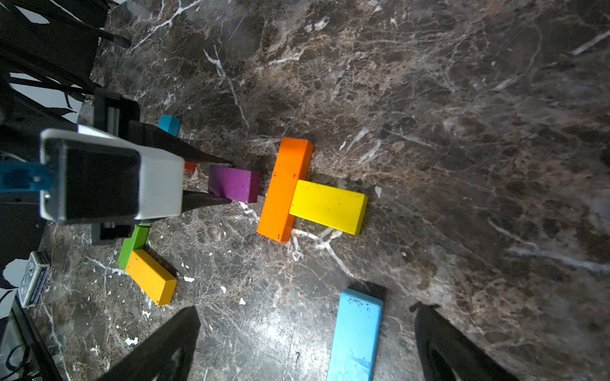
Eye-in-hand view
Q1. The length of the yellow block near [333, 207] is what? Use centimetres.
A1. 6.1 cm

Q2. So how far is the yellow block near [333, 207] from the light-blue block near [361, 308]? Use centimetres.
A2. 7.0 cm

